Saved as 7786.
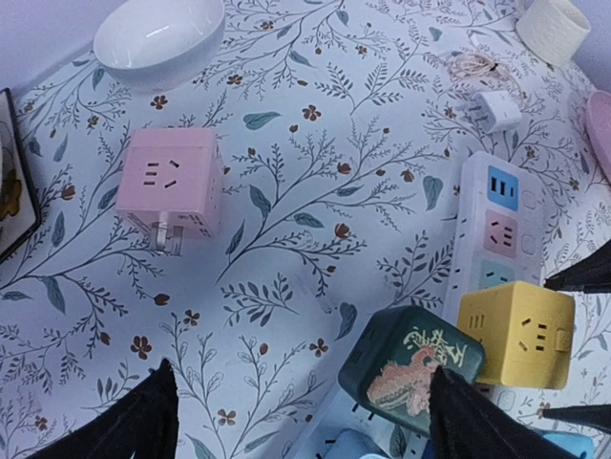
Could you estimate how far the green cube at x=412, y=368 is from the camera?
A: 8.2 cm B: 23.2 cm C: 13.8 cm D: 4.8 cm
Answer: C
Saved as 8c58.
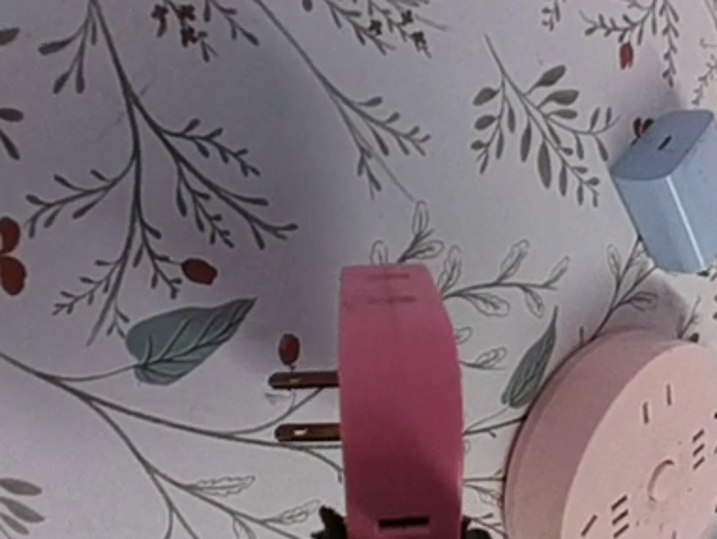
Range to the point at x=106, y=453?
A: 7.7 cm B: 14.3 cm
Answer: B
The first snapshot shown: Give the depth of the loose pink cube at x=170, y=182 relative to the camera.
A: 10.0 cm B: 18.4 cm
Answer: B
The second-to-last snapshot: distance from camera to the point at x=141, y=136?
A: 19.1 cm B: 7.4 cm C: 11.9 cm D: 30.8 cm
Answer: A
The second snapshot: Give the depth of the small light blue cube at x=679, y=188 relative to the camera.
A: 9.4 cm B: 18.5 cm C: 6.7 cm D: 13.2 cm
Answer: B
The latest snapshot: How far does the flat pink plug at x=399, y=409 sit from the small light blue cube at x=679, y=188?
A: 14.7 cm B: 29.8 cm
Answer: A
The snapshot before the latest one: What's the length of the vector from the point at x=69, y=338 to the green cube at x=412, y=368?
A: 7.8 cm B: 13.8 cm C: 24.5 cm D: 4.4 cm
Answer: C
